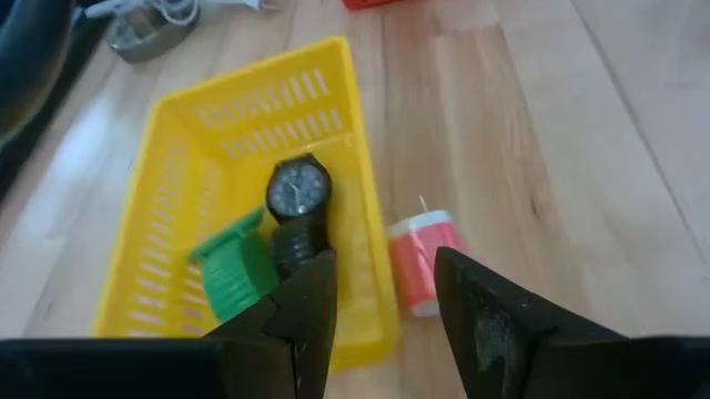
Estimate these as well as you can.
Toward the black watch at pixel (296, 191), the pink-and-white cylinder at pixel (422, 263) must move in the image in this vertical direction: up.
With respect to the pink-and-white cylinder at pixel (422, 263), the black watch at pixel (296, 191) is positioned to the left in the frame.
